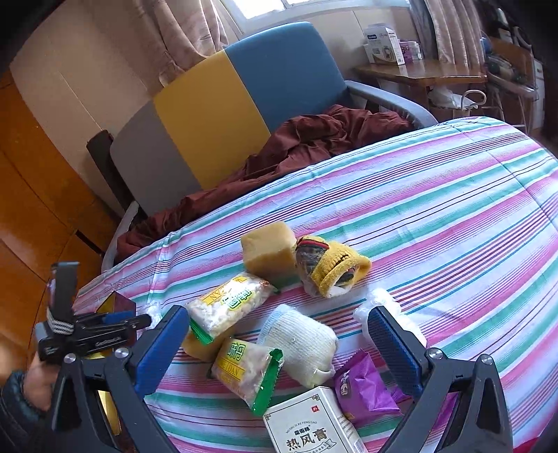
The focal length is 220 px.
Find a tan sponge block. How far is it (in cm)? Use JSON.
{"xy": [268, 251], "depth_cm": 24.9}
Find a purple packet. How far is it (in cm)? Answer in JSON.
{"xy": [362, 387], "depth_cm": 11.8}
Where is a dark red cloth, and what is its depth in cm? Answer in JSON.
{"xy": [296, 146], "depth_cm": 48.4}
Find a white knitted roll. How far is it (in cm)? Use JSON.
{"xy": [303, 345], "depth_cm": 15.8}
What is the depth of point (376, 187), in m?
0.28
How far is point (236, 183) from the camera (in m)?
0.43
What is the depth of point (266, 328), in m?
0.19
